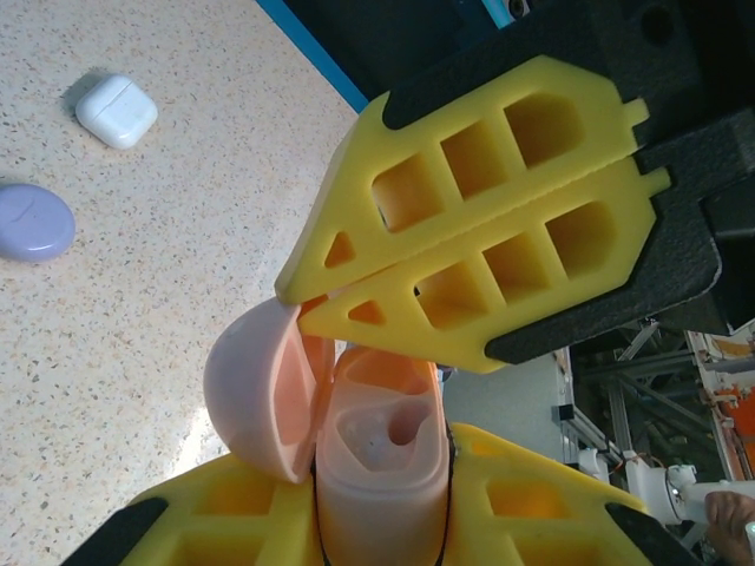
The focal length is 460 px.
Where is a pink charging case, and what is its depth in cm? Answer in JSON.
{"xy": [378, 472], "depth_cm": 6.7}
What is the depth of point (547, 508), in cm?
6.5
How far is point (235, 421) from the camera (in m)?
0.064
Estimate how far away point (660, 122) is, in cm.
6.9
